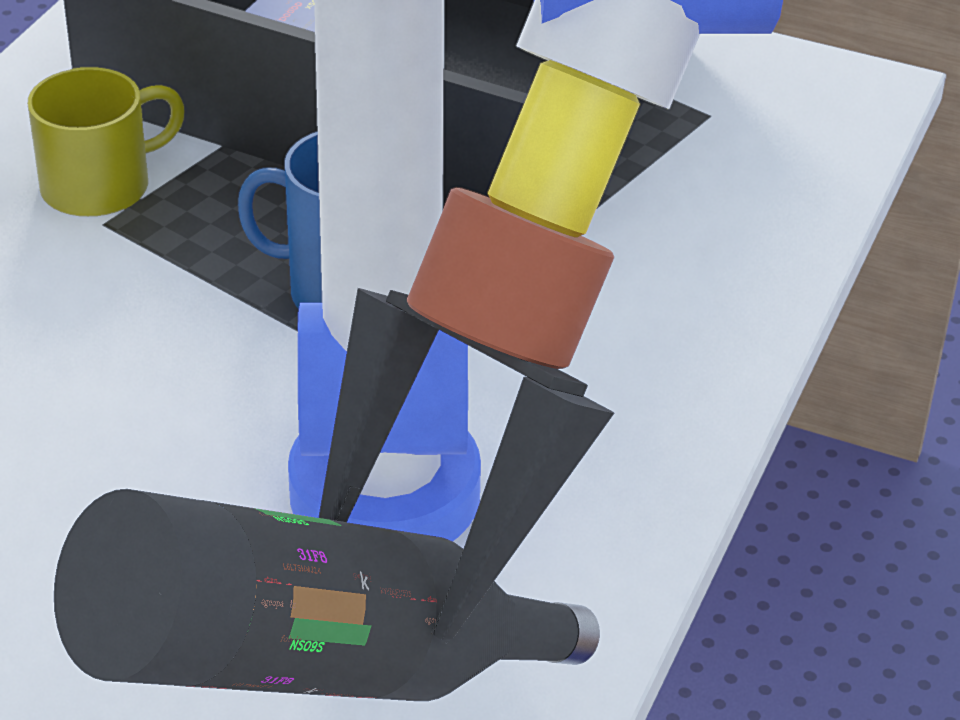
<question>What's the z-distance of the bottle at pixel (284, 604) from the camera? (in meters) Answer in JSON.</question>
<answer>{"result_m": 0.87}</answer>
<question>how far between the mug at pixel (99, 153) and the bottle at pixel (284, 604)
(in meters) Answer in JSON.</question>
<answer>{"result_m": 0.76}</answer>
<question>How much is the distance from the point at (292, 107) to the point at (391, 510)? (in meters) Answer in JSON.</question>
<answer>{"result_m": 0.41}</answer>
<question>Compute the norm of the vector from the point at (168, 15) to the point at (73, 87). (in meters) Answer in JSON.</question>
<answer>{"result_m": 0.09}</answer>
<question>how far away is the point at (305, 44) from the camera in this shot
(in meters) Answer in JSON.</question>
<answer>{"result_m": 1.56}</answer>
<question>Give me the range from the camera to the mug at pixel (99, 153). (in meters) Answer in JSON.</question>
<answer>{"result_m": 1.55}</answer>
